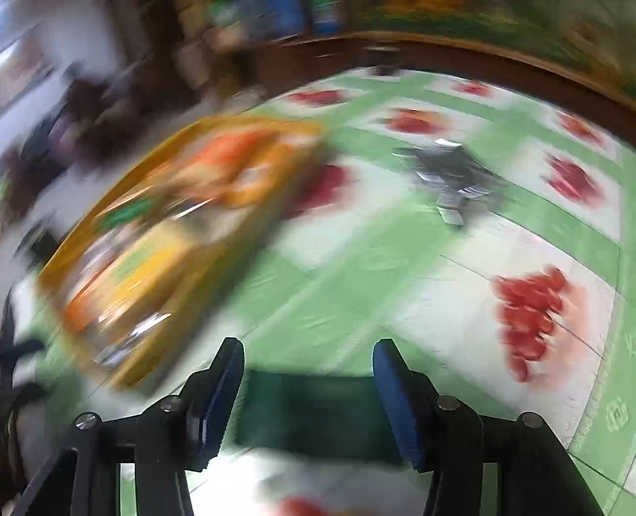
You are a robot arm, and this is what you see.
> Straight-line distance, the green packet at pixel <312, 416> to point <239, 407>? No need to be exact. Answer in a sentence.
Measured in 3D, the distance from the green packet at pixel <312, 416> to point <239, 407> is 4 centimetres.
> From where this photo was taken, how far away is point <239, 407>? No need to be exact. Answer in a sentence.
The z-distance from the camera to point <239, 407> is 15 centimetres.
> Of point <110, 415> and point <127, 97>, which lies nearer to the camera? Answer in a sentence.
Of the two, point <110, 415> and point <127, 97>, the one nearest the camera is point <110, 415>.
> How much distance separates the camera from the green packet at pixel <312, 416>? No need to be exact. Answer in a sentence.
In camera coordinates, the green packet at pixel <312, 416> has a depth of 14 centimetres.
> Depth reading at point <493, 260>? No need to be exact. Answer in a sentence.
The z-distance from the camera to point <493, 260> is 19 centimetres.
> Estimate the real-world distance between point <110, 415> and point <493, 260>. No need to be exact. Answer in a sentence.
Point <110, 415> and point <493, 260> sit about 29 centimetres from each other.
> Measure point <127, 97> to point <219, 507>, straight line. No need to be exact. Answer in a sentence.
The Euclidean distance from point <127, 97> to point <219, 507> measures 369 centimetres.
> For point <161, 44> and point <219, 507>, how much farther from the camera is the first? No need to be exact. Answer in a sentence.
The distance from the camera to point <161, 44> minus the distance to point <219, 507> comes out to 248 centimetres.
